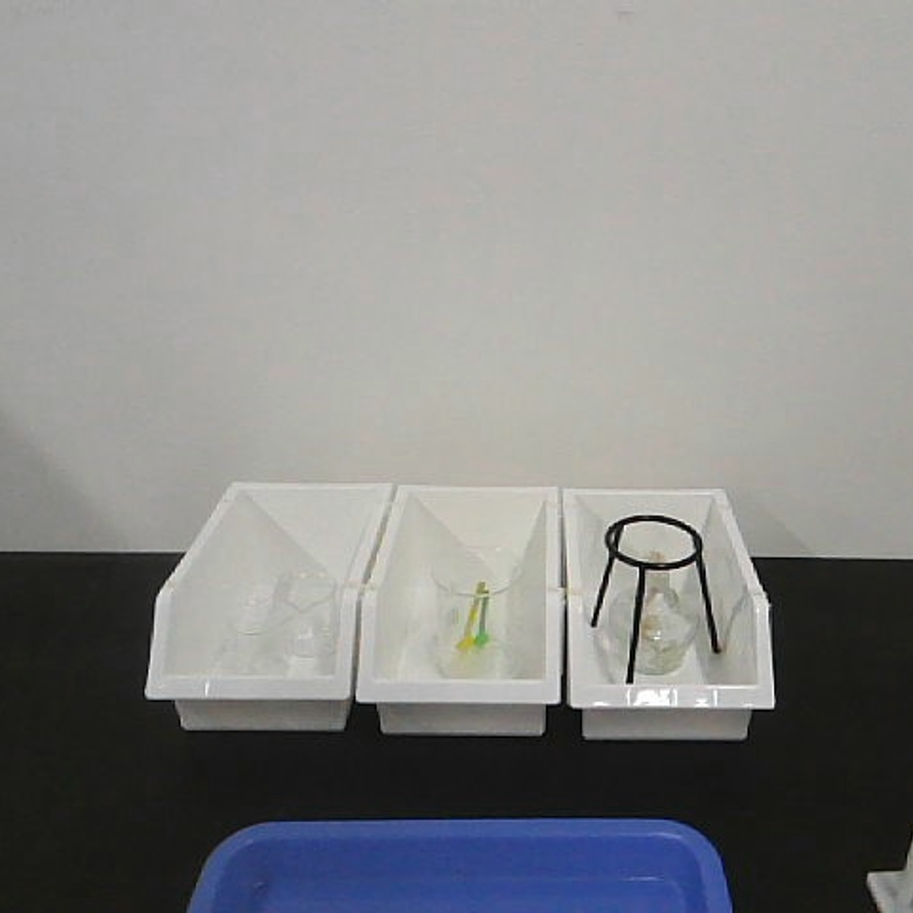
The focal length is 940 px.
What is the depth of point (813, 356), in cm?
89.7
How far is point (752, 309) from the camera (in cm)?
87.8
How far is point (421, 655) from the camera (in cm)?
83.5
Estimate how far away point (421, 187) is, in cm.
83.9
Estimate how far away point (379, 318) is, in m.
0.89
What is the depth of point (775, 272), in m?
0.86
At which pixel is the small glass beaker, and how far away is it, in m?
(272, 619), 0.875 m
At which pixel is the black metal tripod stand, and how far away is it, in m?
(668, 518), 0.882 m
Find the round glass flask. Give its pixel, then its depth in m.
(668, 598), 0.808 m
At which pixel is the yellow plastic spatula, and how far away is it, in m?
(468, 640), 0.823 m
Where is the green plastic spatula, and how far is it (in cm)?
(482, 638), 83.0 cm
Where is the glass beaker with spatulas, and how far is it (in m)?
(472, 634), 0.819 m
